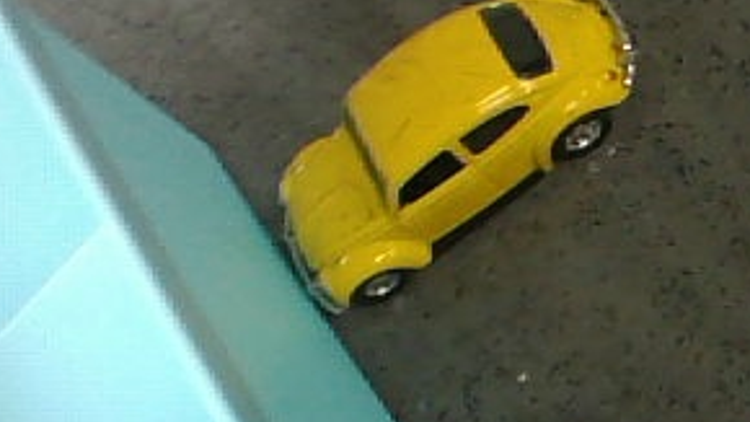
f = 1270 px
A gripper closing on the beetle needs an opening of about 2 inches.
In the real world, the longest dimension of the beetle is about 4 inches.
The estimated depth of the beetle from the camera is 13 inches.
